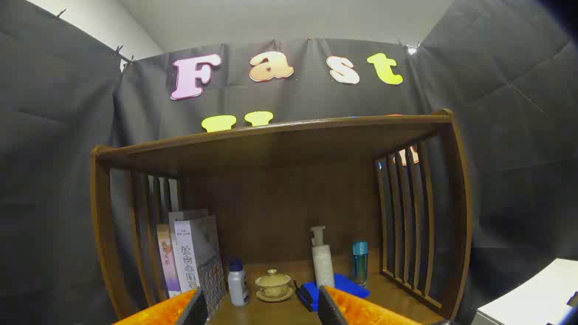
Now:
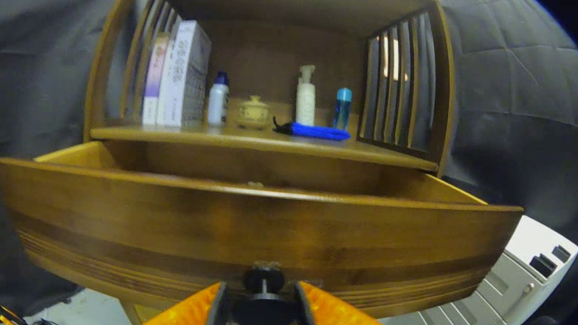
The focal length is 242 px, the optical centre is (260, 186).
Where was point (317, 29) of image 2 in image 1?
[318, 164]
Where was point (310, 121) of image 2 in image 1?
[330, 281]
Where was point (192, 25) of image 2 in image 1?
[187, 226]
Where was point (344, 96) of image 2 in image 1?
[360, 249]
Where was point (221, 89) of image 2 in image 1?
[237, 275]
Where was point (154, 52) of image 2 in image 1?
[160, 246]
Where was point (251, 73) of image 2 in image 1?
[263, 234]
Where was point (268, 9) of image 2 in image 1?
[260, 164]
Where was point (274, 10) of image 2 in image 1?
[267, 163]
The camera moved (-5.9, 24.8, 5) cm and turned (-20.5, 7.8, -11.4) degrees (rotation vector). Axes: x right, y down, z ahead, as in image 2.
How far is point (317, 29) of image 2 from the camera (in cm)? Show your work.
Match in image 1: (318, 164)
Lens distortion: too large to triangulate
Estimated depth ≈ 52.5 cm
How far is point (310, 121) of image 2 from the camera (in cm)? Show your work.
Match in image 1: (330, 281)
Lens distortion: too large to triangulate
Estimated depth ≈ 53.1 cm
